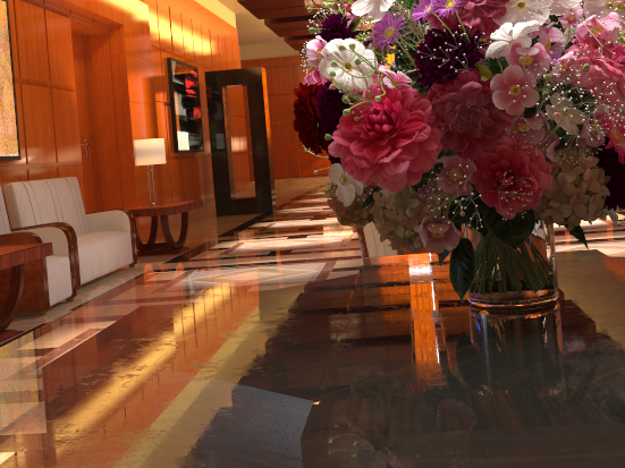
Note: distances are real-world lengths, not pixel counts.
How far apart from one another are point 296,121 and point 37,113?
8.49m

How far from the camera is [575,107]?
1381mm

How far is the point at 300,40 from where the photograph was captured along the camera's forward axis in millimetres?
20395

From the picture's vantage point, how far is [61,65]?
408 inches

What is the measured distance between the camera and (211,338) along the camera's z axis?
1.50 meters

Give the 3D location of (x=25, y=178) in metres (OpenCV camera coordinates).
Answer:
(-2.63, -0.51, 9.22)

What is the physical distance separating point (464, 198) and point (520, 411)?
0.42m

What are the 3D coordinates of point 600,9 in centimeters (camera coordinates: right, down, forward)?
(40, -31, 138)

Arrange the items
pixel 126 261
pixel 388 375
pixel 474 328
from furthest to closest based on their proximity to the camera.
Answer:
pixel 126 261, pixel 474 328, pixel 388 375

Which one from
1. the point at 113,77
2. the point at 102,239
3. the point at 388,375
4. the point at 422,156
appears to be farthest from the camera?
the point at 113,77

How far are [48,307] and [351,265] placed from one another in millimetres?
5229

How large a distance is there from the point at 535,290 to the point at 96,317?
30.1 inches

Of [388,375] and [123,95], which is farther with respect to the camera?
[123,95]

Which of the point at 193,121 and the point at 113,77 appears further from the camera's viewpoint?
the point at 193,121

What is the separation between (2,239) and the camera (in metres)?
7.02

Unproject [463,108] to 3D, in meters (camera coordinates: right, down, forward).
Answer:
(0.20, -0.17, 1.34)

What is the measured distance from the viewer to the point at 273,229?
13.4 meters

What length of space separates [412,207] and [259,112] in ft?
51.8

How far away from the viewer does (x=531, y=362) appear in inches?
46.3

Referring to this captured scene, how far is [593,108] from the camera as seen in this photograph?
4.50 feet

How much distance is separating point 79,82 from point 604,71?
11384 millimetres

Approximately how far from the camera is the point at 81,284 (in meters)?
8.80

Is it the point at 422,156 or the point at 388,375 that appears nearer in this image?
the point at 388,375
